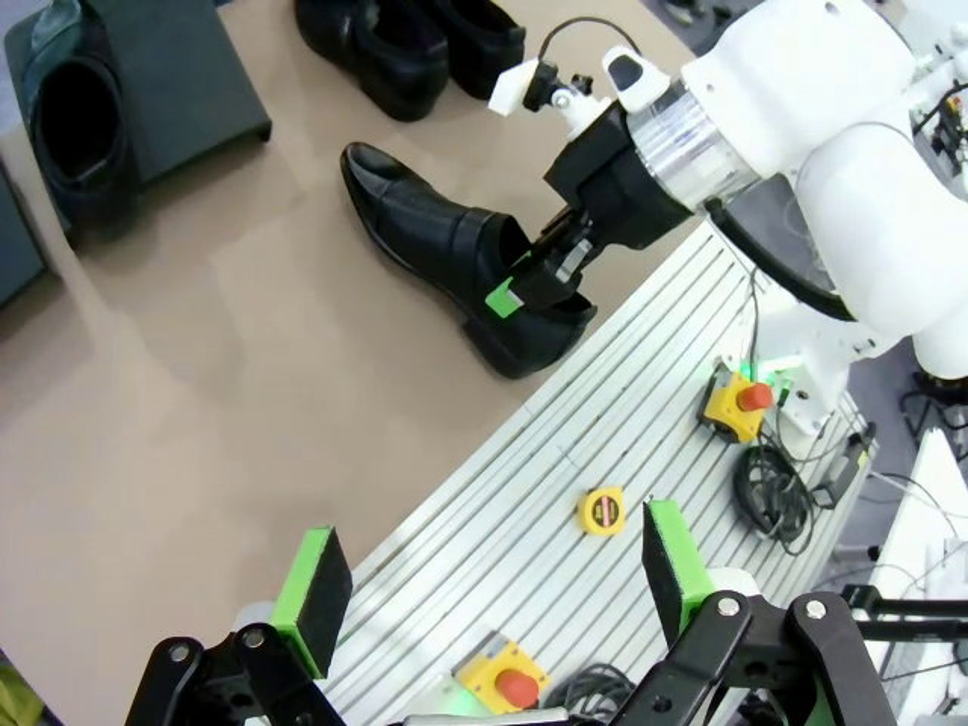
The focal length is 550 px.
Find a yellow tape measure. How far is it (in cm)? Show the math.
Position in the image: (604, 510)
Edge pixels: (598, 489), (604, 536)
Span in the image = sqrt((604 - 598)^2 + (536 - 489)^2) = 47 px
Real span: about 5.9 cm
Distance = focal length * real span / span in the image = 550 * 5.9 / 47 = 69.0 cm
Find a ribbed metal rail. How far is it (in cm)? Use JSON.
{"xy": [636, 394], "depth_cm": 73.4}
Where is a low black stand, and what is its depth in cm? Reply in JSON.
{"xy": [214, 77], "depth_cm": 40.7}
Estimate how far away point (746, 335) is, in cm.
83.2
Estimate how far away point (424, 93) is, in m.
0.507
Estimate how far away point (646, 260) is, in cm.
61.7
